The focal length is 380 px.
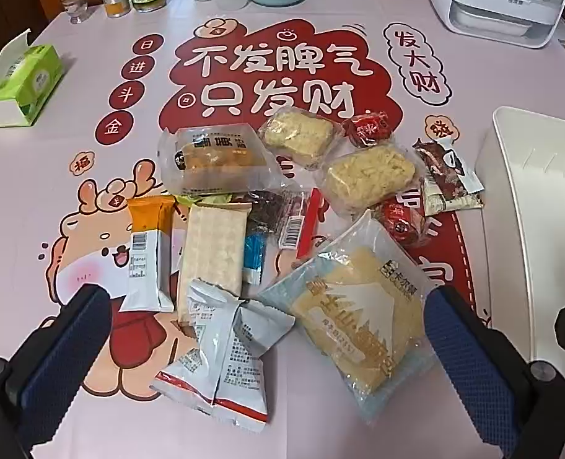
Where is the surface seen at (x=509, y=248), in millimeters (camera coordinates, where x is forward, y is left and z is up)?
(310, -211, -23)

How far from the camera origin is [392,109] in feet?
1.573

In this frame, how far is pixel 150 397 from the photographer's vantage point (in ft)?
1.002

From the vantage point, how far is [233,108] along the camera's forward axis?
48.0 cm

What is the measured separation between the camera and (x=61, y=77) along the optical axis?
0.533 m

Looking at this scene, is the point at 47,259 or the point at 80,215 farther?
the point at 80,215

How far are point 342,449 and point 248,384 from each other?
0.339 feet

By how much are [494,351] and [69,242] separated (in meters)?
0.418

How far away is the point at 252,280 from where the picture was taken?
14.13 inches

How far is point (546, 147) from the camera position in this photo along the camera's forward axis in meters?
0.393

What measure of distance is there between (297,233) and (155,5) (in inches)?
22.43

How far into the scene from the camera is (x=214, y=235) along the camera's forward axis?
346mm

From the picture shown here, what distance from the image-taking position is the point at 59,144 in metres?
0.454

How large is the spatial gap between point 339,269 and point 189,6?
0.594 meters

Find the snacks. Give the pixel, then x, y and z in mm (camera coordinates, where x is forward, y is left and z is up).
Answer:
(267, 233), at (378, 15, -4)

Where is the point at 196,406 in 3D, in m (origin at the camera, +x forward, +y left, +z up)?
(0.279, 0.066, -0.144)

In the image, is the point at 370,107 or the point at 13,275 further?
the point at 370,107

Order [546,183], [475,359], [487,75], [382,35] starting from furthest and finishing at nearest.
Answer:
[382,35] → [487,75] → [546,183] → [475,359]
